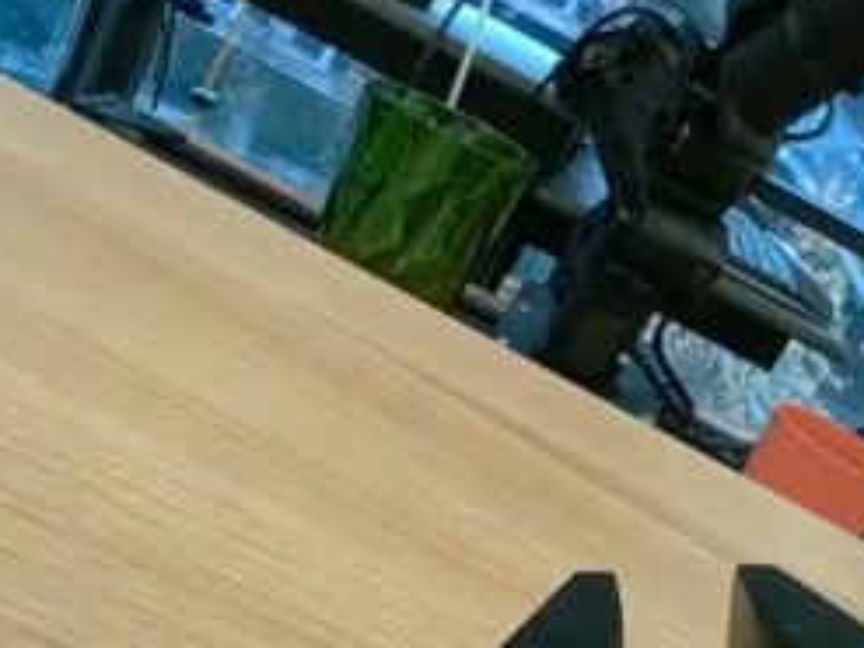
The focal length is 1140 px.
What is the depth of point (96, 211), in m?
0.242
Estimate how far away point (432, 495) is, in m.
0.205
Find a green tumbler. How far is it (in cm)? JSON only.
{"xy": [435, 176], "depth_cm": 58.9}
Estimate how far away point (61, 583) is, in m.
0.136
